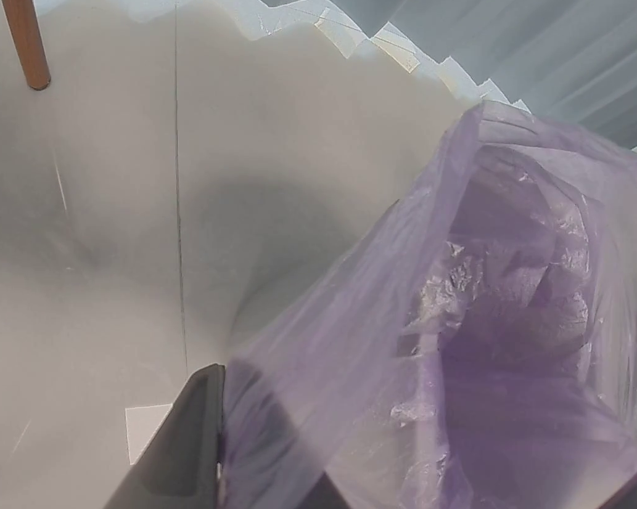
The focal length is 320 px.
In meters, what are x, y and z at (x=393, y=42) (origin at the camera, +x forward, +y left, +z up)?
(0.663, -0.202, 0.475)

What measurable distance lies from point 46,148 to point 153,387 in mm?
266

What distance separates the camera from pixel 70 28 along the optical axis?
26.4cm

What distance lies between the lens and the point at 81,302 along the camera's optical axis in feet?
0.769

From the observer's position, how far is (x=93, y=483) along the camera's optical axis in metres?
0.206

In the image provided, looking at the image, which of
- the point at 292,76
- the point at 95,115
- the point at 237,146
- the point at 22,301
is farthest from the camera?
the point at 292,76

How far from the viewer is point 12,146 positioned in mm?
212

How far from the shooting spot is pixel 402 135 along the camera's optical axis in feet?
1.841

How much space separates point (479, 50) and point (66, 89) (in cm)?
87.7

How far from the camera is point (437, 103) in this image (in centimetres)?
68.1

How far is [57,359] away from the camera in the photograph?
0.697 feet

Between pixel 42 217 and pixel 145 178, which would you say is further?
pixel 145 178

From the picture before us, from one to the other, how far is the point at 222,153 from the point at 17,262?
0.254 meters

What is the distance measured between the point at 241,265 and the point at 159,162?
5.72 inches

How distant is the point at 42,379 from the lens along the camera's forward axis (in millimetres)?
201

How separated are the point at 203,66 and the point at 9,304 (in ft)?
1.225

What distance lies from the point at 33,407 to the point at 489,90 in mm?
1182

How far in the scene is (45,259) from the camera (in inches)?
8.69

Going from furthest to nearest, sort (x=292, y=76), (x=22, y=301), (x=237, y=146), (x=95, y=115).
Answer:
(x=292, y=76) > (x=237, y=146) > (x=95, y=115) > (x=22, y=301)

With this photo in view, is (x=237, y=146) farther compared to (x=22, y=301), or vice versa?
(x=237, y=146)

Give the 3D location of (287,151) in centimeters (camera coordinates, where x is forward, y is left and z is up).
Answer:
(40.6, 3.8, 13.3)

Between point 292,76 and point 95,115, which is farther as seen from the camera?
point 292,76

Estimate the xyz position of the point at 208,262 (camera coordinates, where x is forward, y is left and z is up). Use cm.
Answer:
(31.5, 11.1, -1.0)
